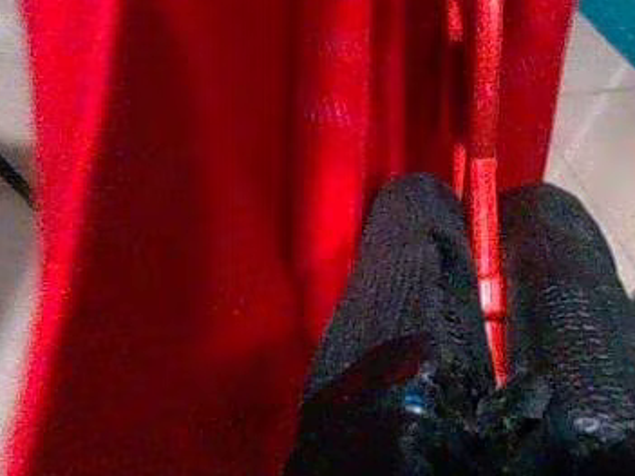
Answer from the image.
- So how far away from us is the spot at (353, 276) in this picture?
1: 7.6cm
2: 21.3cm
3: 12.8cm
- 1: 7.6cm
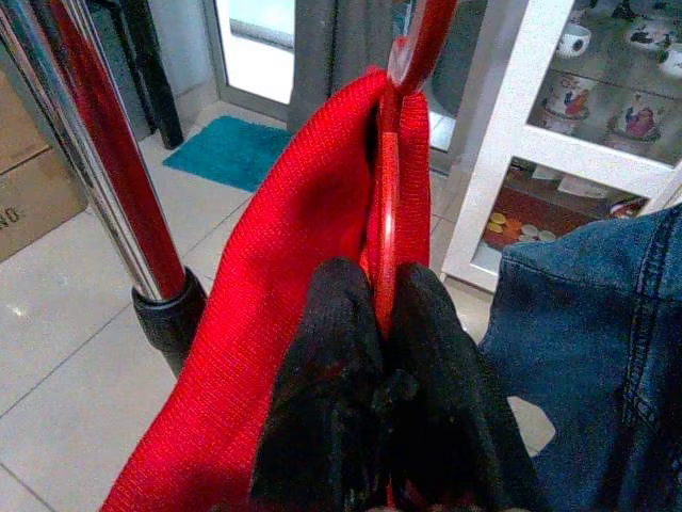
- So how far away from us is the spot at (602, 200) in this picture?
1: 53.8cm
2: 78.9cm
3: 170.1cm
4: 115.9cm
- 2: 78.9cm
